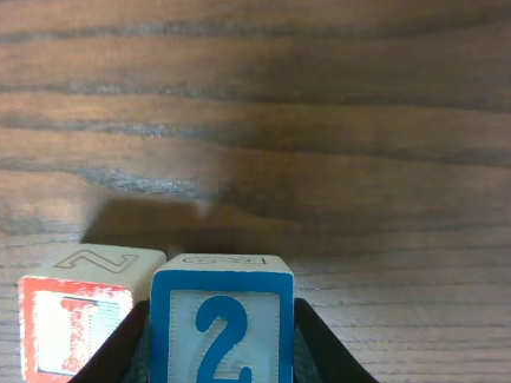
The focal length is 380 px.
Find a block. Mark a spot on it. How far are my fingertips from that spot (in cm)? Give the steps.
Where the fingertips would meet: at (213, 330), depth: about 9.5 cm
Block: at (222, 294), depth: about 7.8 cm
Forward = object depth - fingertip depth = 7.8 - 9.5 = -1.7 cm
Right of the fingertips: about 0.2 cm
Down from the fingertips: about -1.4 cm
Total distance = sqrt(forward^2 + right^2 + down^2) = sqrt((-1.7)^2 + 0.2^2 + (-1.4)^2) = 2.2 cm
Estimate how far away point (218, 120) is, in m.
0.113
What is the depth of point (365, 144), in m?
0.109
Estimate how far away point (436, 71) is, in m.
0.104
